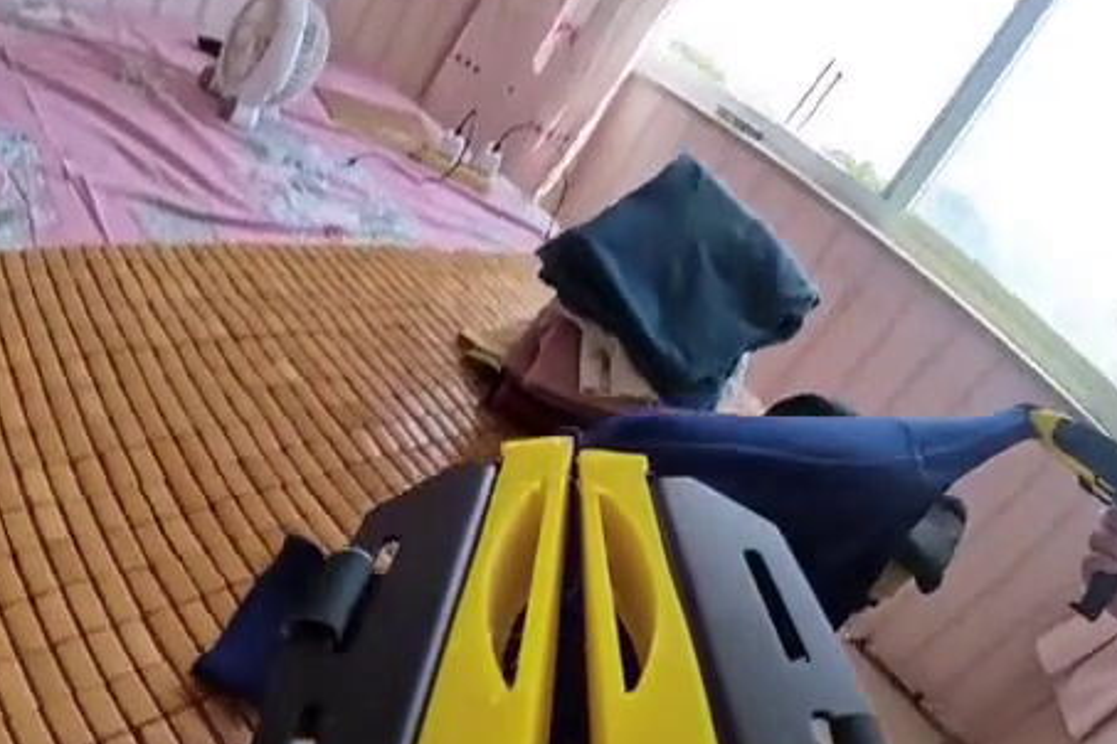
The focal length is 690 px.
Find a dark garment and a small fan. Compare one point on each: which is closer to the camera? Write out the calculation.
Dark garment: pixel (681, 272), depth ≈ 75.6 cm
Small fan: pixel (279, 43), depth ≈ 96.0 cm
Depths: 75.6 < 96.0
Closer to the camera: dark garment
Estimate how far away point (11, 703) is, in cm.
29.9
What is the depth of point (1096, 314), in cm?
143.7
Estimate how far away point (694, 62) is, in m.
1.807
